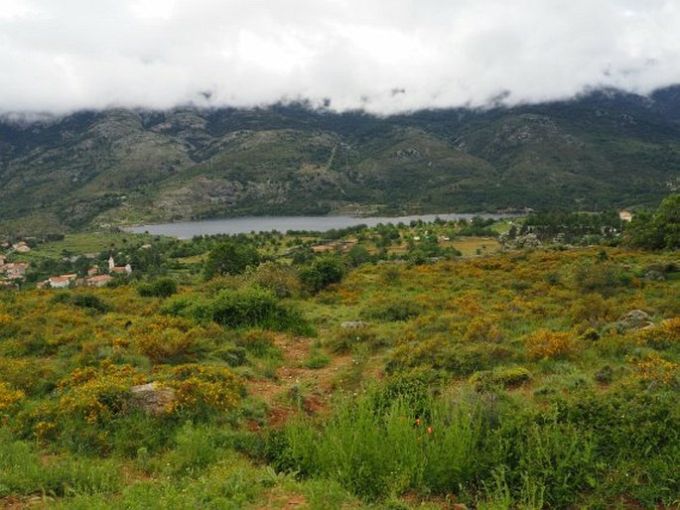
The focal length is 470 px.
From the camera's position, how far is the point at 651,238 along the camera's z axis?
40.1 meters

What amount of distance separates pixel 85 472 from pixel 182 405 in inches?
87.1

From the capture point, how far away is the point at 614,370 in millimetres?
10258

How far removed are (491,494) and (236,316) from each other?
13.0 meters

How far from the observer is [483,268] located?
3466 centimetres

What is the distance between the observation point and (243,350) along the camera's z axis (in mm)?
13688

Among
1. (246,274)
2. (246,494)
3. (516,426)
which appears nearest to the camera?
(246,494)

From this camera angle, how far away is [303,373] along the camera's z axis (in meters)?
12.8

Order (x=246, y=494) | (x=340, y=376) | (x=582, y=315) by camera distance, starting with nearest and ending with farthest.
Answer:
(x=246, y=494) → (x=340, y=376) → (x=582, y=315)

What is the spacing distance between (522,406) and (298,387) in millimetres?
4930

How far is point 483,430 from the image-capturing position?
24.7ft

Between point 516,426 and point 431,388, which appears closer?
point 516,426

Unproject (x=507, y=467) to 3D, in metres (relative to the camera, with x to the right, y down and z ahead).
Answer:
(2.34, 2.97, 6.60)

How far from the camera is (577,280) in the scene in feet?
77.4

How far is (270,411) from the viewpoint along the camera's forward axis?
974 cm

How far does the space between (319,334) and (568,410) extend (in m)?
10.4

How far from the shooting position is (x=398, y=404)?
865 centimetres

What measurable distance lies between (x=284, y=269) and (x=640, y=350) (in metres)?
22.8

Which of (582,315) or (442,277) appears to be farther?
(442,277)

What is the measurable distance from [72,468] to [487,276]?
26.3 metres

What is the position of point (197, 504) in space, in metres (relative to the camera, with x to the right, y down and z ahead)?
(-1.76, 3.07, 5.82)

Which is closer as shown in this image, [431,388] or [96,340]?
[431,388]

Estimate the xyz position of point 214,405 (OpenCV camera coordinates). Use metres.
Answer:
(-2.43, 2.92, 9.19)
